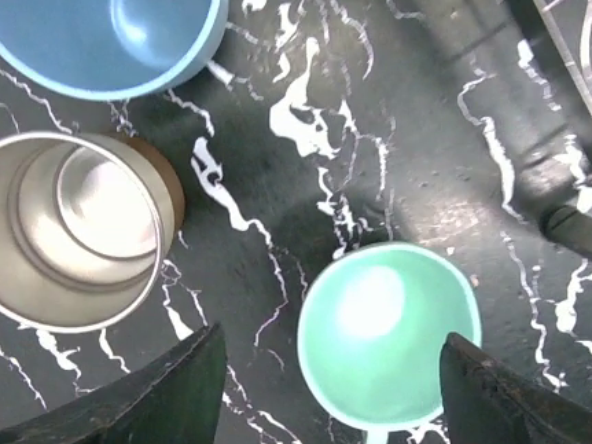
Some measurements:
**Question:** Should I advise someone starting from the teal-green cup near (381, 311) to search to the left in the image for the blue cup near (96, 18)?
(a) no
(b) yes
**Answer:** b

**Question:** For a vector drawn from the blue cup near (96, 18) to the teal-green cup near (381, 311) in image coordinates, does its horizontal component point right or left?
(a) right
(b) left
**Answer:** a

